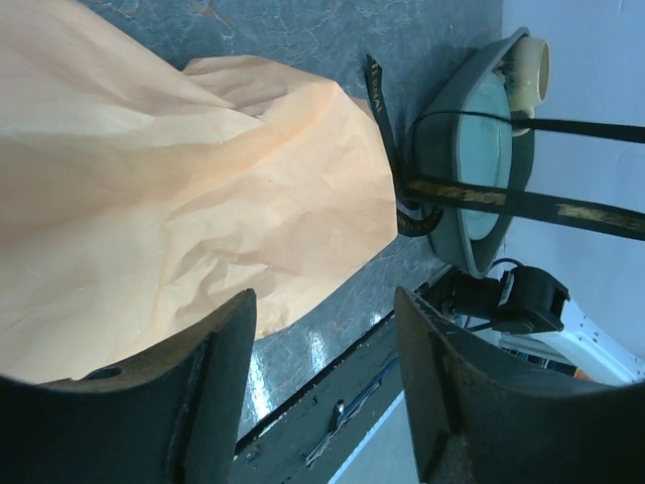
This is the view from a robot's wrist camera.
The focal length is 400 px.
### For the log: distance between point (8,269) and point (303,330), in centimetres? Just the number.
22.2

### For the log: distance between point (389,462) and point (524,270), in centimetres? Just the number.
31.2

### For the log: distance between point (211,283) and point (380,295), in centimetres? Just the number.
27.9

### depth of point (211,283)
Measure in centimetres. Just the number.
19.8

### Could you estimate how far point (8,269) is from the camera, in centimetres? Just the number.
16.8

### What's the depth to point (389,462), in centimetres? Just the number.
51.4

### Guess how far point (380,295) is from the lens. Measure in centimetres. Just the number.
44.8

